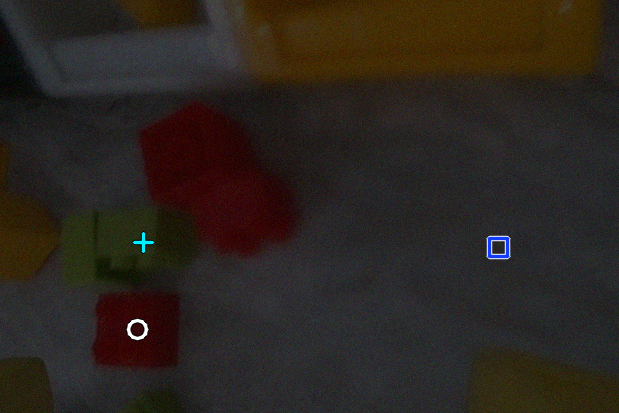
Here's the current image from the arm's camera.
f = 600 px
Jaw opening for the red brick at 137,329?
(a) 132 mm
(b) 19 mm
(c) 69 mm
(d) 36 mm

(d)

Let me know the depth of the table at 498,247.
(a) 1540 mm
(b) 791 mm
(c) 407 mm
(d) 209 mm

(d)

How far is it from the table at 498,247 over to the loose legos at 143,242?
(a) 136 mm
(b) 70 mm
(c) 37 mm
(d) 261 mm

(a)

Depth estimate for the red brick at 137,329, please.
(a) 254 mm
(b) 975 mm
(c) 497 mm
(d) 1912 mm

(a)

